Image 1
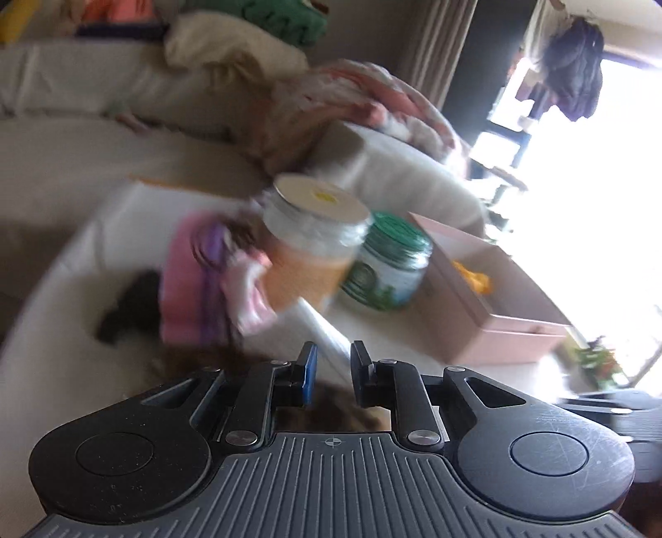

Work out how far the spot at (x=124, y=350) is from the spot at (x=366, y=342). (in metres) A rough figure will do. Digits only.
0.19

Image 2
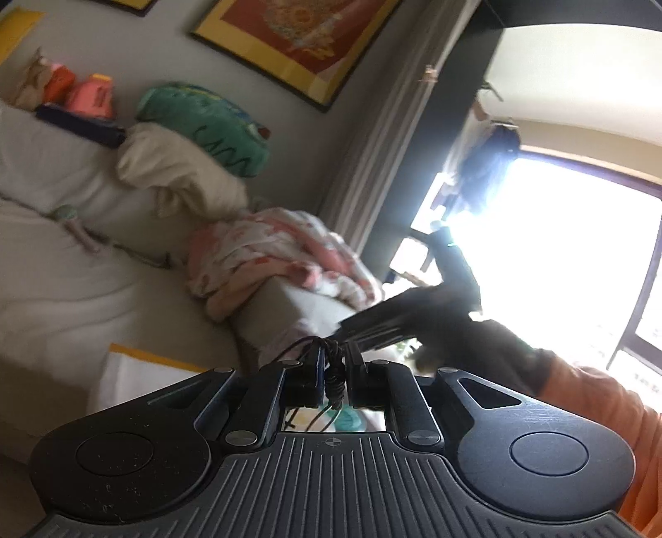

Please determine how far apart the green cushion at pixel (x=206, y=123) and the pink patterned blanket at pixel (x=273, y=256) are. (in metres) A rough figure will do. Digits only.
0.49

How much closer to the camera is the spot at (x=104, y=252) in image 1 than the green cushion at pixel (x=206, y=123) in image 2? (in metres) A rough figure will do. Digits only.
0.60

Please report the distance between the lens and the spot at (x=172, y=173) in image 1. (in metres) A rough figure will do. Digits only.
0.53

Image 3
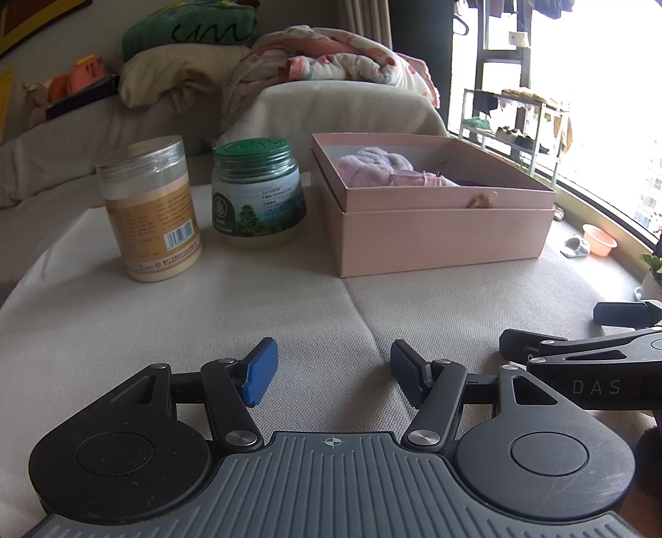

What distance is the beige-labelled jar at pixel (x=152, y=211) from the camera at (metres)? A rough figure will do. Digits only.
0.19

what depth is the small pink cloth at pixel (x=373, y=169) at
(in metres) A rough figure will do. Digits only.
0.25

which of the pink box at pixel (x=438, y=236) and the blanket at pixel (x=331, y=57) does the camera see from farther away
blanket

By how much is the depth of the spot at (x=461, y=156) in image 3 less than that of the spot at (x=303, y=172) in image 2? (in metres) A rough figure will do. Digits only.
0.90

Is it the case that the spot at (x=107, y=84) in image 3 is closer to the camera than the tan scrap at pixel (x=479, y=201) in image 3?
no

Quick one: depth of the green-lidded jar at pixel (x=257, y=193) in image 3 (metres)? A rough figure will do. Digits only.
0.23

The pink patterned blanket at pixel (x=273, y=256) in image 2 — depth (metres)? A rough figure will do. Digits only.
0.74

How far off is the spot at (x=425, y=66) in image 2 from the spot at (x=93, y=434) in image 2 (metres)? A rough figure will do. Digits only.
1.28

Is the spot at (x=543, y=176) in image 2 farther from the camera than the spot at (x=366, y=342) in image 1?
yes

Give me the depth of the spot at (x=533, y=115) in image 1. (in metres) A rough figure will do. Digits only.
2.06

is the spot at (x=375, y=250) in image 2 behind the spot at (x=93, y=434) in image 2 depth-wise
yes

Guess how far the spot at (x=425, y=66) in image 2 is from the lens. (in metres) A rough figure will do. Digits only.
0.94

